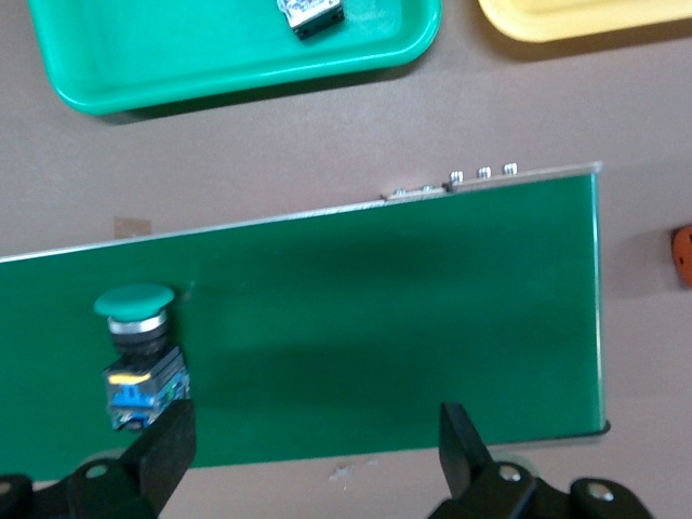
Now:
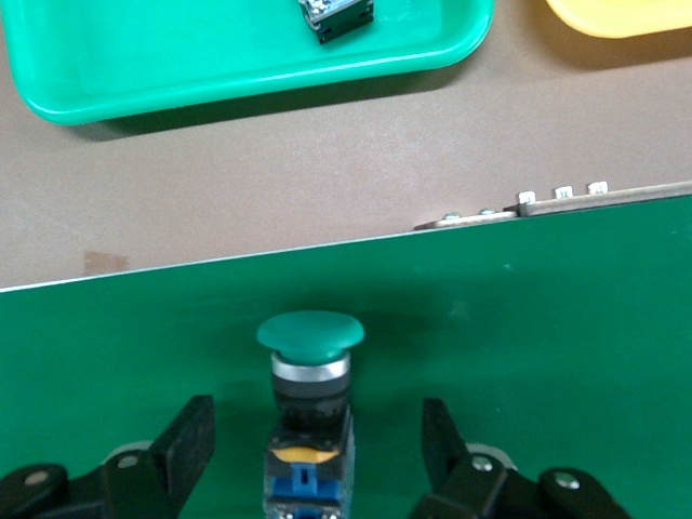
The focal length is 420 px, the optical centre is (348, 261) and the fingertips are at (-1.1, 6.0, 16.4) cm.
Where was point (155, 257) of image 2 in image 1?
[171, 221]
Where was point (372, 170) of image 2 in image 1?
[346, 147]
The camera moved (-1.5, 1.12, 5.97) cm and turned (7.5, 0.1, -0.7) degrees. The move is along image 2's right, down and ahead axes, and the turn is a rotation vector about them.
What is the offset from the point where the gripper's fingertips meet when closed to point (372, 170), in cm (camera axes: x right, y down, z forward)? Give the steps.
Match in image 1: (346, 147)
Lens distortion: small
Without the rotation = (346, 147) rotated by (-7.5, -0.1, 0.7) degrees = (346, 204)
Shift in y = 204 - 170 = 34 px
Pixels from centre = 204 - 261 = -57 px
Depth = (focal length * move down - pixels from centre * move ahead) / shift = (420 * 1.12 - (-57) * 5.97) / 34 = (470.4 - (-340.29)) / 34 = 810.69 / 34 = 23.8 cm
Right of the camera = (x - centre x) * depth / focal length = (372 - 348) * 23.8 / 420 = 1.4 cm
Down from the camera = (y - centre y) * depth / focal length = (170 - 261) * 23.8 / 420 = -5.2 cm
From the fingertips = (right, down, depth) - fingertips = (1.4, -5.2, 23.8) - (-1.1, 6.0, 16.4) = (2.5, -11.2, 7.4) cm
Between the fingers? no
